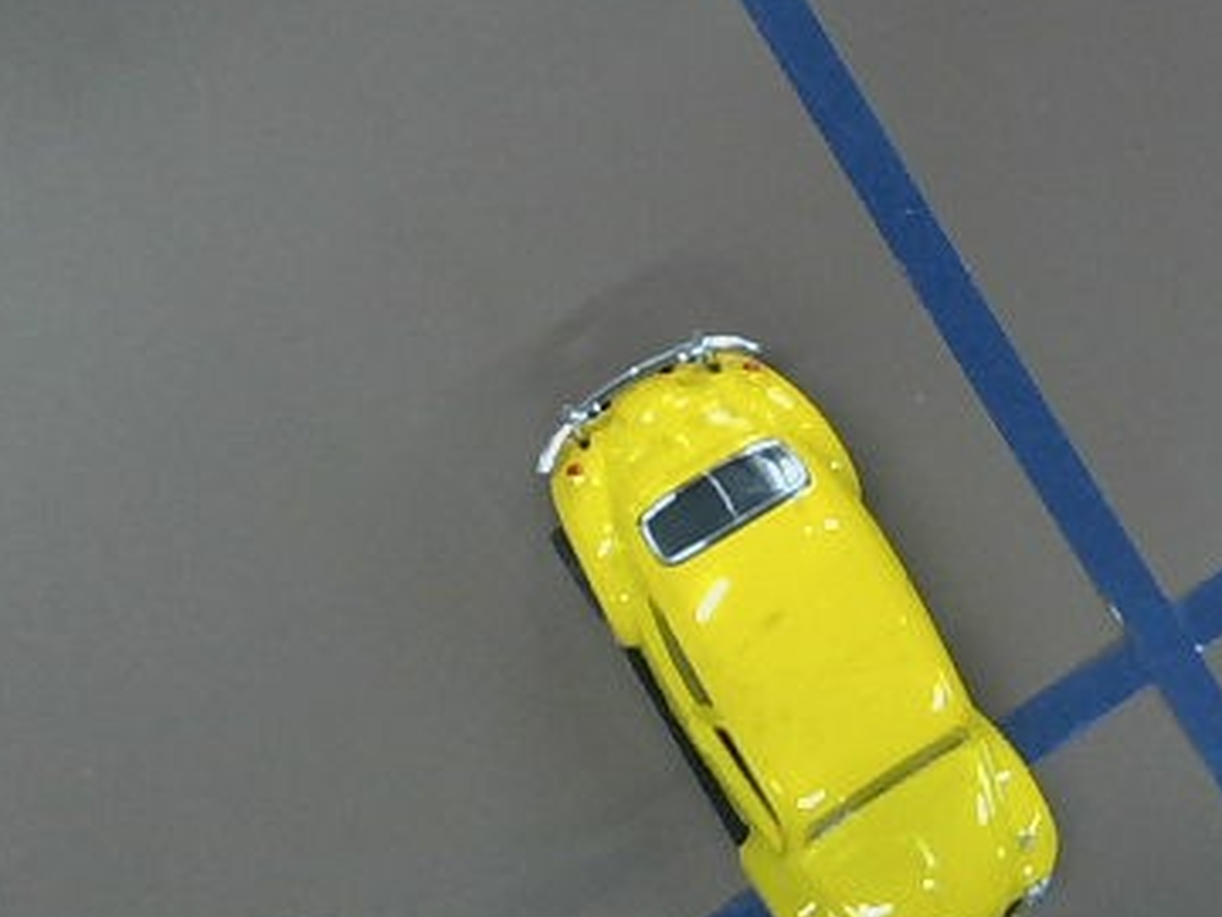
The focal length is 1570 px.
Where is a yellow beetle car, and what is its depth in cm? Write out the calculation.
Pixel: (887, 823)
Opposite edges: (676, 739), (919, 597)
Size in the image = √((919 - 676)² + (739 - 597)²) = 281 px
Actual size ≈ 4.4 cm
Distance = focal length · actual size / size in the image = 1570 · 4.4 / 281 = 24.6 cm
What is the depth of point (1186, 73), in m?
0.285
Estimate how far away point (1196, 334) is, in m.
0.284
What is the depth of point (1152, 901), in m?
0.279
